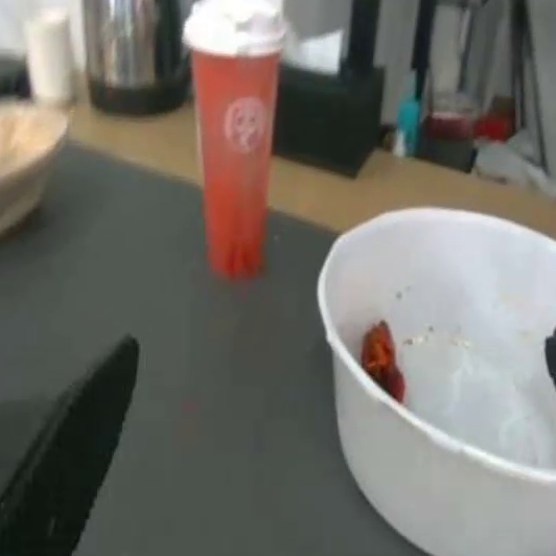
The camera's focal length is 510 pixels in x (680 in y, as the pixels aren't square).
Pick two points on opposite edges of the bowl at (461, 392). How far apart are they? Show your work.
True span ≈ 23.3 cm
Opposite edges: (392, 525), (544, 236)
Span in the image = √((544 − 392)² + (525 − 236)²) = 327 px
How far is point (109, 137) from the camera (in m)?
0.74
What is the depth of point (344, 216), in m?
0.64
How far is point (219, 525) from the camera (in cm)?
32.5
